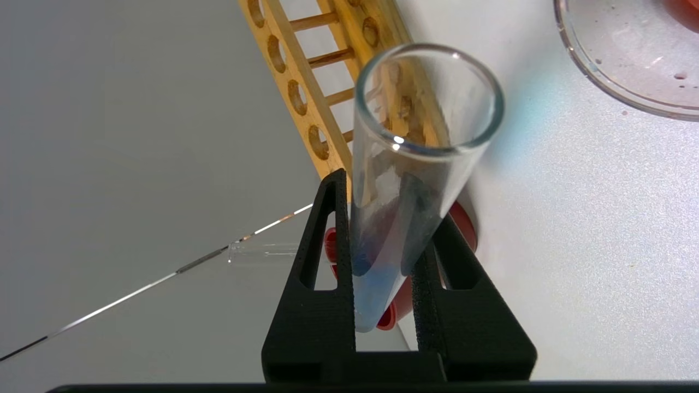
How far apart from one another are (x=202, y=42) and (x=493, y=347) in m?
0.424

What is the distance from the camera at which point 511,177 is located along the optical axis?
0.701ft

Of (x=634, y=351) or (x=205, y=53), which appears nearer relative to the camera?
(x=634, y=351)

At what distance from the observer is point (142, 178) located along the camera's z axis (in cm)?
35.1

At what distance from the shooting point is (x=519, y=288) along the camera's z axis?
24.7cm

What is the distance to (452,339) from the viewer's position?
0.226 ft

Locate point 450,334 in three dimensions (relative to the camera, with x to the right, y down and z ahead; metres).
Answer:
(0.021, 0.028, 0.070)

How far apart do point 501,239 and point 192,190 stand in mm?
300

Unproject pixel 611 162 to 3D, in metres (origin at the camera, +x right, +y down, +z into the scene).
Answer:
(0.124, -0.014, 0.163)

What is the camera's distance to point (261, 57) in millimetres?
421

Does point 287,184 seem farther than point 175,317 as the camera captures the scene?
Yes

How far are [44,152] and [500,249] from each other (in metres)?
0.399

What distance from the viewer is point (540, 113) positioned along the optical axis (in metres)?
0.181

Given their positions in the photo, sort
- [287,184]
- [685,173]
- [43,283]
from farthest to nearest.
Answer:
[287,184], [43,283], [685,173]

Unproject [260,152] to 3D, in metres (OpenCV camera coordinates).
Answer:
(-0.099, -0.048, 0.408)

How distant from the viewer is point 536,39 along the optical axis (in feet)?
0.549

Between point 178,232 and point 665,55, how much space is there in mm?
381

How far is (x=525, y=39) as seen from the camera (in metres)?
0.172

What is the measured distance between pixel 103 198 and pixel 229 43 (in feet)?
0.705

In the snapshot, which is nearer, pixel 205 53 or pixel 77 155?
pixel 77 155

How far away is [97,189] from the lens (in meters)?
0.333

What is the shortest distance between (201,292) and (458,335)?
34.9 cm

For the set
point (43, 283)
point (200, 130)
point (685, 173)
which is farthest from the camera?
point (200, 130)
